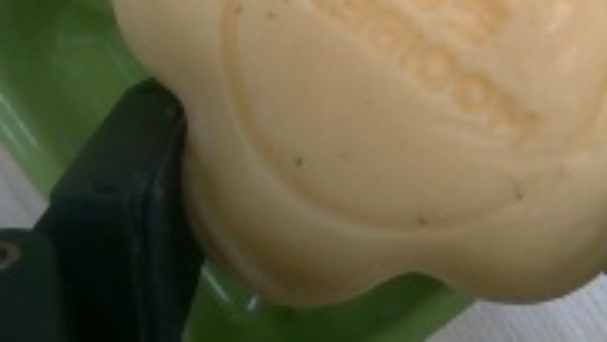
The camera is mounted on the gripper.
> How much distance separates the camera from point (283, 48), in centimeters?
6.7 centimeters.
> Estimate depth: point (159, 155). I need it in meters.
0.075 meters.
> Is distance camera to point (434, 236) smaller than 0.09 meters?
Yep.
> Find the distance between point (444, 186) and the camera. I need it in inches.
2.7 inches.
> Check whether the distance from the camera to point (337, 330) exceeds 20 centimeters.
Nope.
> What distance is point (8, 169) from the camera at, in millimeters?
149 millimeters.
